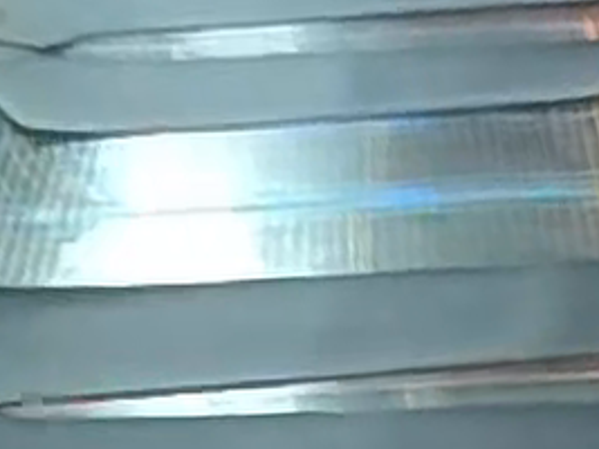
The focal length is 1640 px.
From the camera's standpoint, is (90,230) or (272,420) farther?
(90,230)

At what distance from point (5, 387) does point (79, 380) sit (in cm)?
4.2

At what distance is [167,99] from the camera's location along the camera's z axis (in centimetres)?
127.6

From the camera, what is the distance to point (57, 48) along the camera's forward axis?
4.489 ft

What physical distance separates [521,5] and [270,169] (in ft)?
0.928

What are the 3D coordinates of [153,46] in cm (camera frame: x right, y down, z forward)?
(-11.8, -14.5, 136.0)

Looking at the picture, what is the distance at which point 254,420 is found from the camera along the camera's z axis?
0.929 meters

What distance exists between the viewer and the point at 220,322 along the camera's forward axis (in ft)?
3.290

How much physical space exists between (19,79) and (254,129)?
0.217 meters

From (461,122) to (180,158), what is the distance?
20.3 centimetres

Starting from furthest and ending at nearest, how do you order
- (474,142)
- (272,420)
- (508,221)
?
(474,142) → (508,221) → (272,420)

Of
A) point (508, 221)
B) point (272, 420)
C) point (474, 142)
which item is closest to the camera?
point (272, 420)

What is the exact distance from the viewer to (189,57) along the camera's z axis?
4.384 feet

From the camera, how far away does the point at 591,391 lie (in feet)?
2.968

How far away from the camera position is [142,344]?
99.6 centimetres

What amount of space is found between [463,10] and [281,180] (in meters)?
0.266

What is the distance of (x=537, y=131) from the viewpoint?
1.137 meters

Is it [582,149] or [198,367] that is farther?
[582,149]

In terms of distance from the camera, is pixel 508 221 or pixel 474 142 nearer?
pixel 508 221

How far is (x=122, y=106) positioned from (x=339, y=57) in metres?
0.170

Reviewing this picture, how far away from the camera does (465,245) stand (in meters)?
1.025

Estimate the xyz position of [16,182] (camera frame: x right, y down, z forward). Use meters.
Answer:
(-0.199, -0.029, 1.199)

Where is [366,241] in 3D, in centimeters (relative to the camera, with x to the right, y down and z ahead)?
(4.3, 1.1, 106.2)
